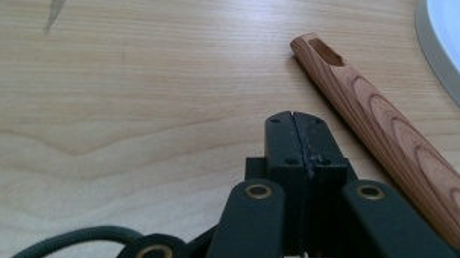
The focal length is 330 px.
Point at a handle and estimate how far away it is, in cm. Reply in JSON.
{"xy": [386, 135], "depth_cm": 13.6}
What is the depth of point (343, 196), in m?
0.07
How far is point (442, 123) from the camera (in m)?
0.17
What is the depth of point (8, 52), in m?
0.14
